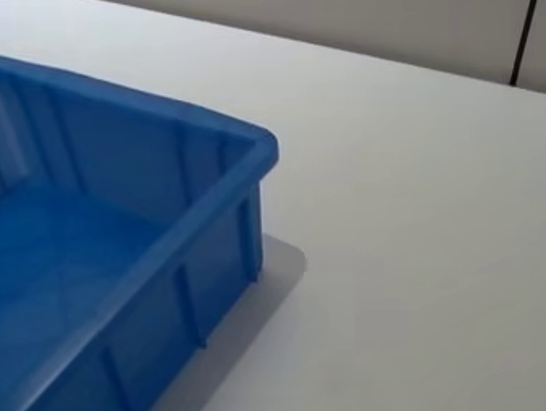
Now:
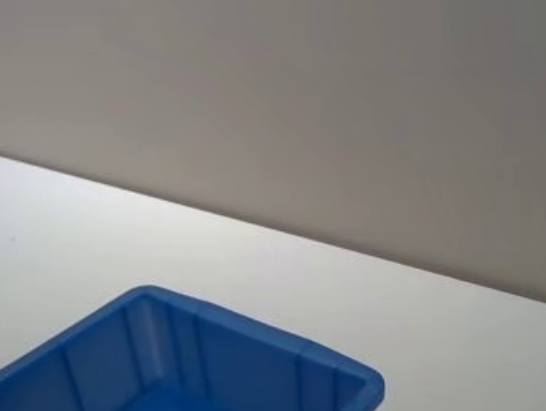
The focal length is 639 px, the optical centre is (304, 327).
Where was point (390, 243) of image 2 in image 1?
[289, 21]
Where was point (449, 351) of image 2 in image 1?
[358, 132]
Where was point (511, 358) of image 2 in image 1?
[425, 134]
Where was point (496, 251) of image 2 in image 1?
[408, 20]
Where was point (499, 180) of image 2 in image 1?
out of view
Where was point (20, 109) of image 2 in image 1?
out of view
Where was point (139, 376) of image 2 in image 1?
out of view
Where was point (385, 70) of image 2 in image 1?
out of view
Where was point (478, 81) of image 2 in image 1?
out of view
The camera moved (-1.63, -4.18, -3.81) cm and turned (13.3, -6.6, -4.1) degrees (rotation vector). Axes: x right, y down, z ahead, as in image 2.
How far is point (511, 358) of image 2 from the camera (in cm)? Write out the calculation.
Match in image 1: (425, 134)
Lens distortion: small
Without the rotation = (425, 134) rotated by (-13.3, 6.6, 4.1) degrees = (505, 296)
Disparity in y = 296 - 358 = -62 px
Pixels from centre = 296 - 327 = -31 px
Depth = (focal length * move down - pixels from centre * move ahead) / disparity = (639 * (-4.18) - (-31) * (-3.81)) / (-62) = (-2671.02 - 118.11) / (-62) = -2789.13 / (-62) = 45.0 cm
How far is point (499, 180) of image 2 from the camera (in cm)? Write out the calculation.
Match in image 1: out of view, so can't triangulate
Depth by eye ≈ 48.4 cm
